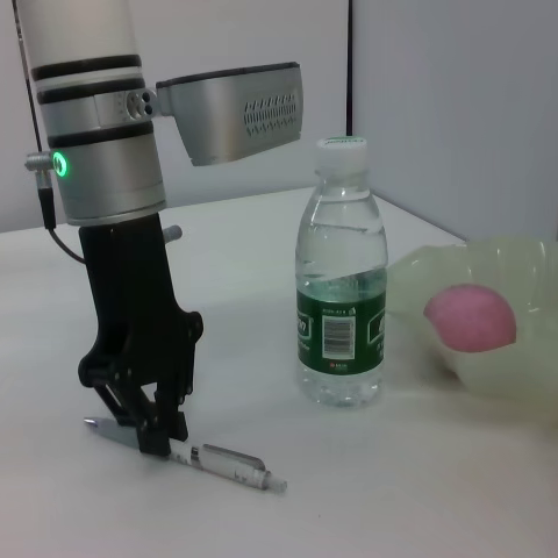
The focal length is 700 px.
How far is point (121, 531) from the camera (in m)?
0.39
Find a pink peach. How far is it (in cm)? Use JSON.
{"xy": [470, 317], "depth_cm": 49.1}
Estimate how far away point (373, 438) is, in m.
0.46
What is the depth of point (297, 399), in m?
0.50
